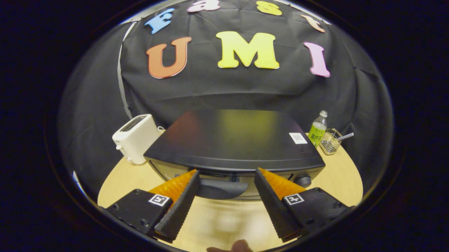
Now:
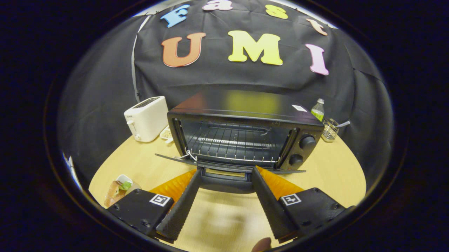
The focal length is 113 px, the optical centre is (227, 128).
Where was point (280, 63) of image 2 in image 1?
[277, 66]
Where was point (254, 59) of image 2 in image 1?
[246, 64]
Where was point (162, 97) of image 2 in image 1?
[149, 115]
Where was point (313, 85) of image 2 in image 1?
[314, 89]
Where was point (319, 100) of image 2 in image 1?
[321, 113]
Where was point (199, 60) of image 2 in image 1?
[186, 69]
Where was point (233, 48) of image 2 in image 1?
[222, 52]
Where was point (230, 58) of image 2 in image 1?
[220, 64]
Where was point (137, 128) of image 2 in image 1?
[127, 151]
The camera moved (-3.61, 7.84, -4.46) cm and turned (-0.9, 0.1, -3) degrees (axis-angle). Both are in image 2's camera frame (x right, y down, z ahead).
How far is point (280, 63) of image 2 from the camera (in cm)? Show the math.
Same point in image 1: (277, 66)
Lens distortion: too large to triangulate
Estimated depth: about 52.5 cm
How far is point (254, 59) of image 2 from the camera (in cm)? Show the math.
Same point in image 1: (246, 64)
Lens distortion: too large to triangulate
Estimated depth: about 53.6 cm
